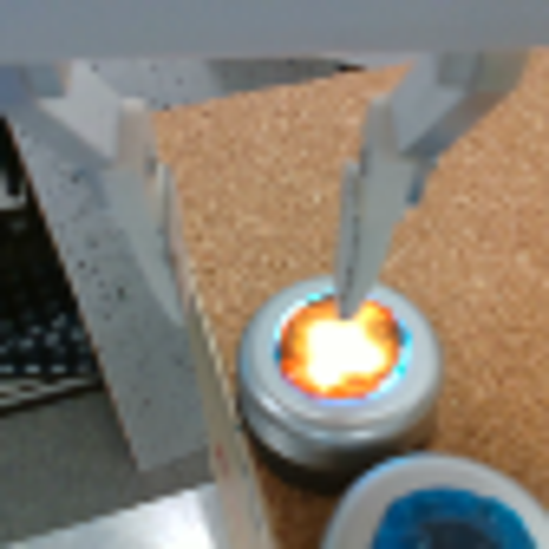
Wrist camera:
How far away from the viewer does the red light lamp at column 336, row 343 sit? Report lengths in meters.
The red light lamp at column 336, row 343 sits about 0.219m away.
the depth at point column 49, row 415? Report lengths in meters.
Roughly 1.536m.
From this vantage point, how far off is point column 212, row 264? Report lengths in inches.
That's 11.8in.
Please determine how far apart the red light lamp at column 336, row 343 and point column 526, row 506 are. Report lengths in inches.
Somewhere around 2.8in.
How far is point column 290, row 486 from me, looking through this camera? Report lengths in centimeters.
23.0cm or so.
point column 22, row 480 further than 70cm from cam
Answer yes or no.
yes
